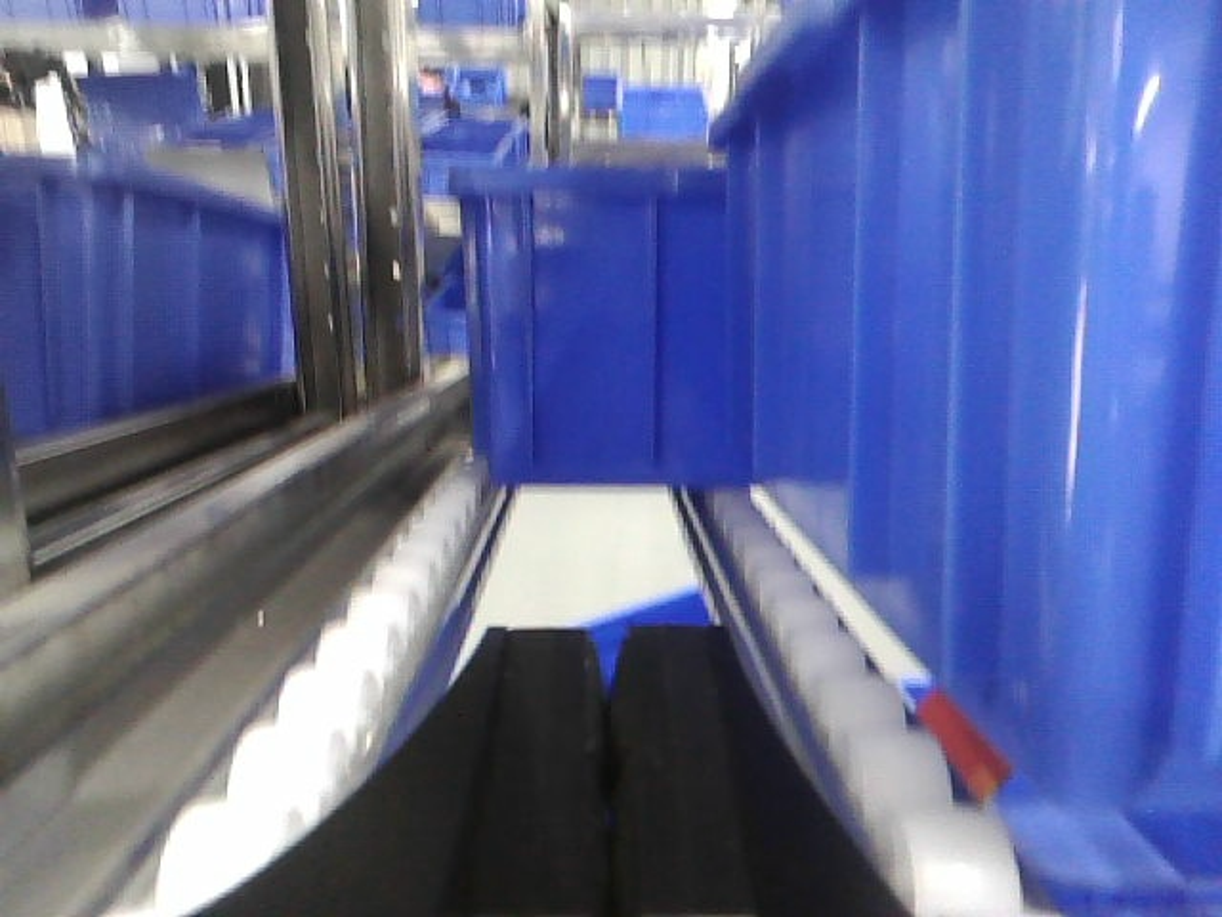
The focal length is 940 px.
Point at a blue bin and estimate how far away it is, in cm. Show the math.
Pixel: (608, 329)
Edges: (598, 171), (607, 482)
Size in pixels = √((607 − 598)² + (482 − 171)²) = 311 px
Actual size ≈ 17.2 cm
Distance from the camera = focal length × actual size / size in pixels = 940 × 17.2 / 311 = 52.0 cm
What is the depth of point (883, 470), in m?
0.264
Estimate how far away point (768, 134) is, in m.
0.420
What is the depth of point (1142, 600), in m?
0.169
